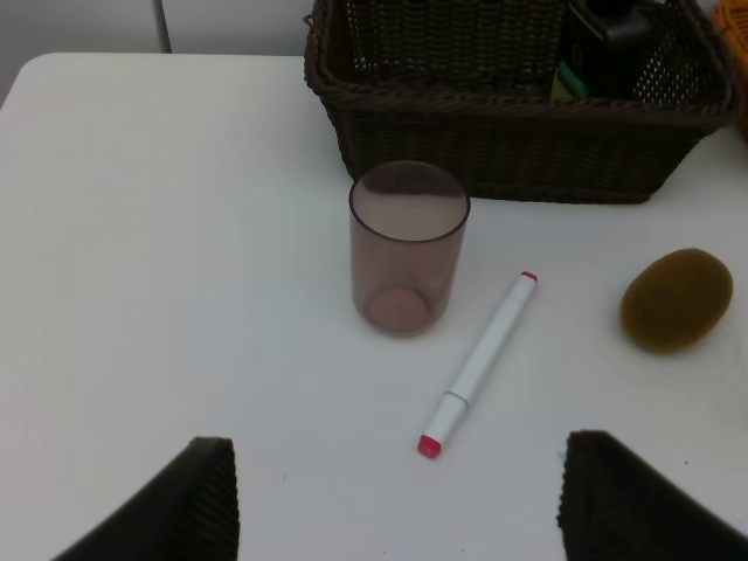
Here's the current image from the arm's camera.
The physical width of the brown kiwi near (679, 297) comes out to 7.3 cm.
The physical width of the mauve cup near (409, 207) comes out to 6.5 cm.
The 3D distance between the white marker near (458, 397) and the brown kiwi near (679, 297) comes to 16.0 cm.
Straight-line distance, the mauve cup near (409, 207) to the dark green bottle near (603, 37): 24.3 cm.
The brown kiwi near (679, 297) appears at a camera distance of 46.2 cm.
